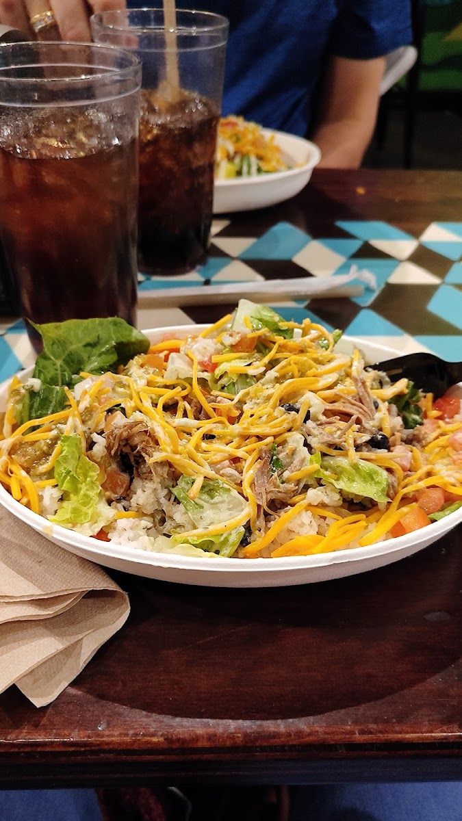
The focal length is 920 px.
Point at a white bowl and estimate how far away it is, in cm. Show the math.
Location: (270, 181)
Edges: (213, 213), (317, 148)
Size in the image = √((317 − 213)² + (213 − 148)²) = 123 px
Physical size ≈ 9.8 cm
Distance from the camera = focal length × physical size ÷ size in the image = 920 × 9.8 ÷ 123 = 73.3 cm
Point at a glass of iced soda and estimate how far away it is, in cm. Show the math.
Location: (174, 127)
Edges: (159, 9), (179, 272)
Size in the image = √((179 − 159)² + (272 − 9)²) = 264 px
Physical size ≈ 17.8 cm
Distance from the camera = focal length × physical size ÷ size in the image = 920 × 17.8 ÷ 264 = 62.0 cm
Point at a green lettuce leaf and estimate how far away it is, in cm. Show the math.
Location: (85, 348)
Edges: (36, 360), (144, 335)
Size in the image = √((144 − 36)² + (360 − 335)²) = 111 px
Physical size ≈ 6.1 cm
Distance from the camera = focal length × physical size ÷ size in the image = 920 × 6.1 ÷ 111 = 50.6 cm
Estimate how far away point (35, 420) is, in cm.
47.3
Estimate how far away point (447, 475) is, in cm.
46.4
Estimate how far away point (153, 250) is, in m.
0.662
